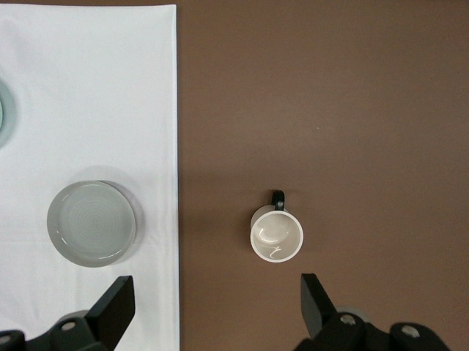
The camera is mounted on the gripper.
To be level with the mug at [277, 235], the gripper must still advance 0.412 metres.
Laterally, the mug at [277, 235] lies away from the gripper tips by 0.100 metres to the right.
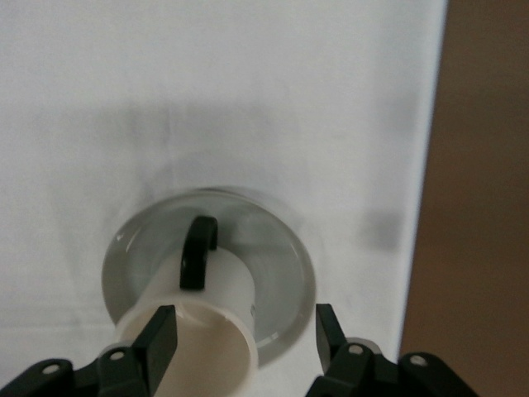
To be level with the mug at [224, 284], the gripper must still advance 0.068 metres.
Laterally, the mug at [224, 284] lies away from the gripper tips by 0.019 metres to the left.
